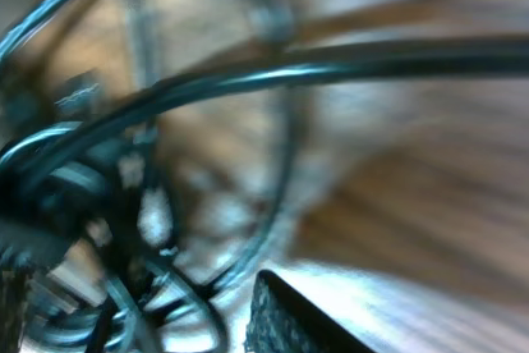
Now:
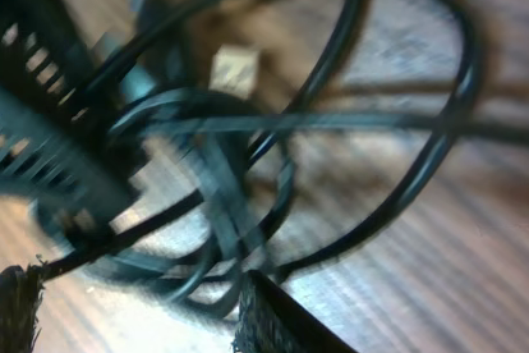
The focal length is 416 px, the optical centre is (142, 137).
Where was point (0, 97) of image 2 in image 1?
moved
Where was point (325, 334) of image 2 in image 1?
on the gripper
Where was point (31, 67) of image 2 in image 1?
moved
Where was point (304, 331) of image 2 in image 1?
on the gripper
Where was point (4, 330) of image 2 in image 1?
on the gripper
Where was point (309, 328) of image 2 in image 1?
on the gripper
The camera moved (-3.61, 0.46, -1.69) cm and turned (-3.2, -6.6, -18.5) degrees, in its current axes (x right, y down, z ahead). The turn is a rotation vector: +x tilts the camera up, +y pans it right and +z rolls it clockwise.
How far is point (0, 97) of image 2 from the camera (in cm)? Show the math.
Match in image 1: it moved, so can't triangulate
Estimated depth ~ 8.8 cm
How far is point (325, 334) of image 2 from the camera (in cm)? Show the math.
Match in image 1: it moves with the camera, so can't triangulate
Estimated depth ~ 6.4 cm
